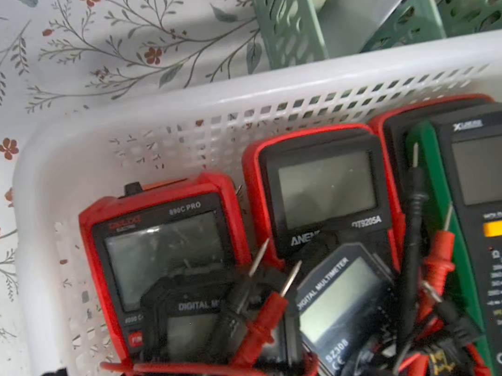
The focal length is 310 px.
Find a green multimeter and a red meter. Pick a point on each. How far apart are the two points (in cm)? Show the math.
Green multimeter: at (501, 156), depth ≈ 18.1 cm
Red meter: at (170, 229), depth ≈ 15.5 cm
Gap in the image plane ≈ 19.2 cm
Depth gap = 18.1 - 15.5 = 2.6 cm
Distance = √(gap in the image plane² + depth gap²) = √(19.2² + 2.6²) = 19.4 cm
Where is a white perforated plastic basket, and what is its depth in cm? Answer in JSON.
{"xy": [164, 136], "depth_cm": 19.1}
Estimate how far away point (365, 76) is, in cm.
18.0
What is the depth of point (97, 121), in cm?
17.0
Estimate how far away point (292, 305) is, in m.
0.129
